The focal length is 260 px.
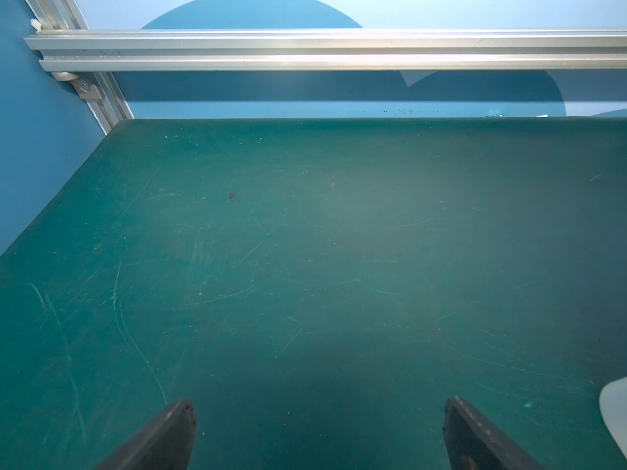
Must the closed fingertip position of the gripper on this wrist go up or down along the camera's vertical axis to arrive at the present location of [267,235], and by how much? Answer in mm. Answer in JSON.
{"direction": "up", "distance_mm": 56}

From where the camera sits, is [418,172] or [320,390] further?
[418,172]

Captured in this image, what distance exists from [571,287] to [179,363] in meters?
0.28

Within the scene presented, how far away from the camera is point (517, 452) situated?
61 mm

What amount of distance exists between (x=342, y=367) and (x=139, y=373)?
12.6 cm

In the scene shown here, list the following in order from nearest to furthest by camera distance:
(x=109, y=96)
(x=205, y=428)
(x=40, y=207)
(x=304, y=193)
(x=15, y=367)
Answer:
(x=205, y=428), (x=15, y=367), (x=304, y=193), (x=40, y=207), (x=109, y=96)

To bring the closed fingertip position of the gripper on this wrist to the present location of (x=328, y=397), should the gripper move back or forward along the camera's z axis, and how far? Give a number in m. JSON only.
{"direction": "forward", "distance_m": 0.057}

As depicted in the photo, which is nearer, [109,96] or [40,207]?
[40,207]

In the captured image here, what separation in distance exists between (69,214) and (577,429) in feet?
1.35

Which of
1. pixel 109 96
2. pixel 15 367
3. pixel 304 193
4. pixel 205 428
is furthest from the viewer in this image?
pixel 109 96

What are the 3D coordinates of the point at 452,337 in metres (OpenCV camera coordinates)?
(0.092, 0.065, 0.169)

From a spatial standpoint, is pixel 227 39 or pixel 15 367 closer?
pixel 15 367

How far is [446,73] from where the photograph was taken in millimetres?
342

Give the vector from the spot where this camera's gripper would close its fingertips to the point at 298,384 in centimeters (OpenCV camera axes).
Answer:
(-1.1, 2.7, 6.2)

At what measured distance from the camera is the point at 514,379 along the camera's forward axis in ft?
0.50

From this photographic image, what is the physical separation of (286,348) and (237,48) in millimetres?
296

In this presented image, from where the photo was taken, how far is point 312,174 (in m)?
0.28

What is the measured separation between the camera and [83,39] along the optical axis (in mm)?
297

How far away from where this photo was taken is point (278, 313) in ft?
0.60

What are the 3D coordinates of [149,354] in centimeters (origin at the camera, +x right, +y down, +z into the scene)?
(-10.6, 7.3, 16.7)

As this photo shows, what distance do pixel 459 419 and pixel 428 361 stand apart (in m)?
0.09

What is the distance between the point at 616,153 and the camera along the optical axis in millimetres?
302

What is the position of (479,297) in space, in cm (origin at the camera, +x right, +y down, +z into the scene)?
(12.2, 4.3, 18.8)

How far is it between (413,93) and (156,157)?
325 mm

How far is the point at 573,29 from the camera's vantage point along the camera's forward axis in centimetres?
30.5

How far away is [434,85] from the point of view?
349 millimetres

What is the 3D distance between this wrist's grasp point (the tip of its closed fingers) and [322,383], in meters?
0.07
